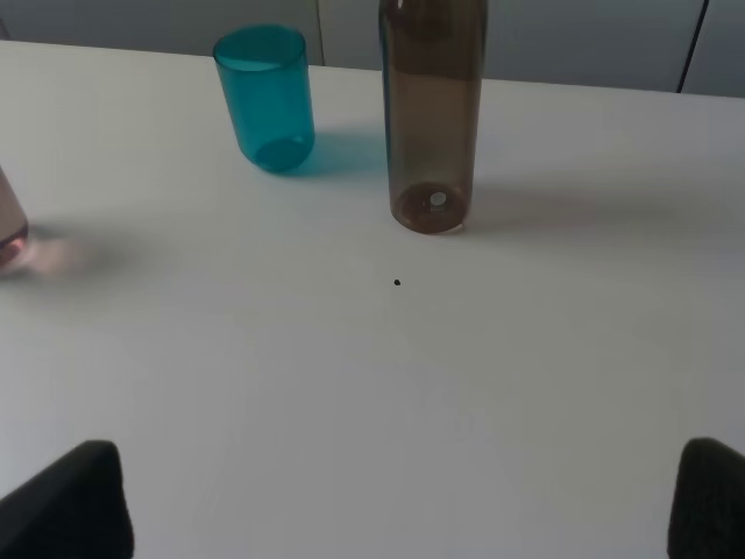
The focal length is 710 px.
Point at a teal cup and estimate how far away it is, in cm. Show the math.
Position in the image: (267, 97)
Endpoints: (257, 26), (272, 173)
Span in pixels = √((272 − 257)² + (173 − 26)²) = 148 px
Real span ≈ 11.4 cm
Depth = focal length × real span ÷ span in pixels = 710 × 11.4 ÷ 148 = 54.7 cm
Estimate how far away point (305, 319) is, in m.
0.483
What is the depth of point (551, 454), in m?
0.411
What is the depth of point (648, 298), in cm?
48.7
